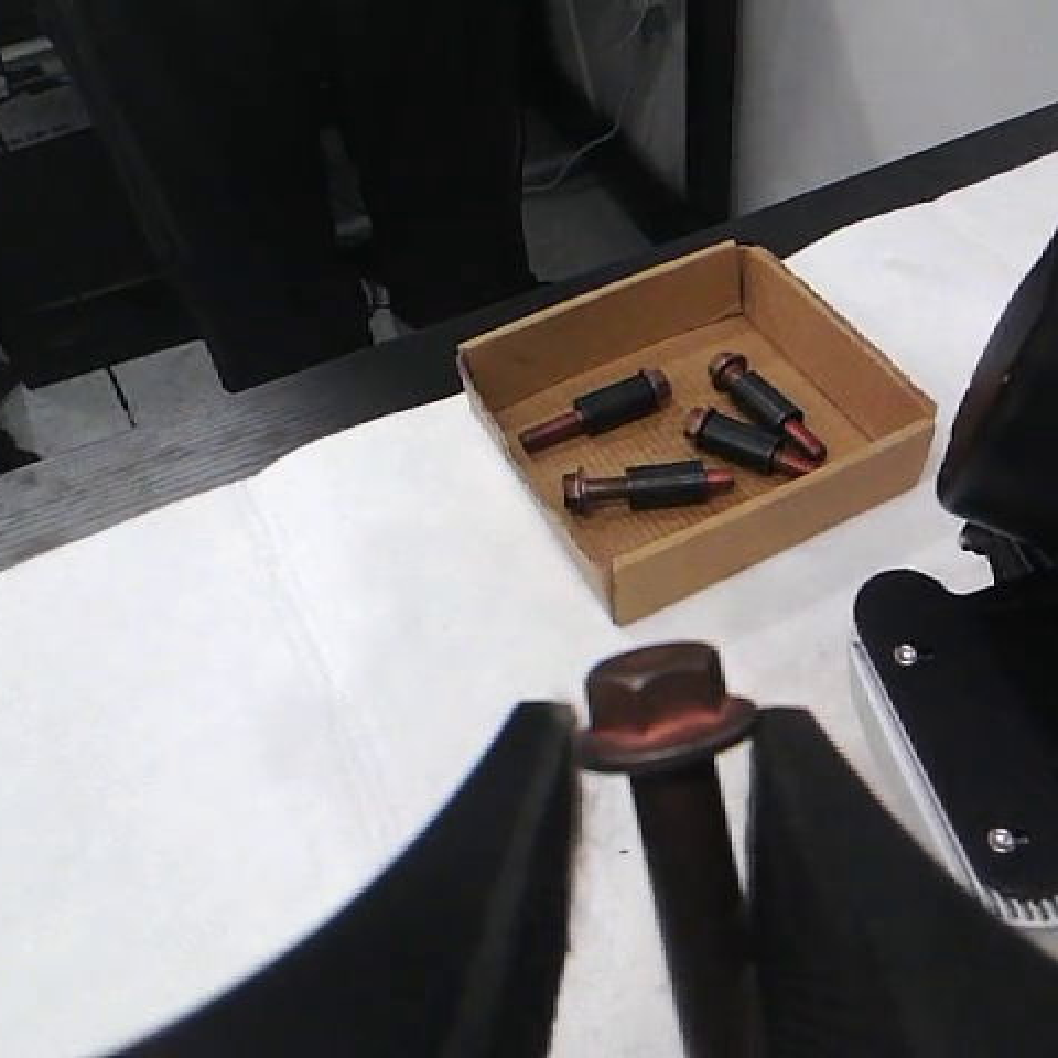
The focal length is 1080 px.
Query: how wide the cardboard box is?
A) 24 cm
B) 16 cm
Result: B
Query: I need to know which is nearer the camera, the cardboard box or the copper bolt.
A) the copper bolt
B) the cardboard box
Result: A
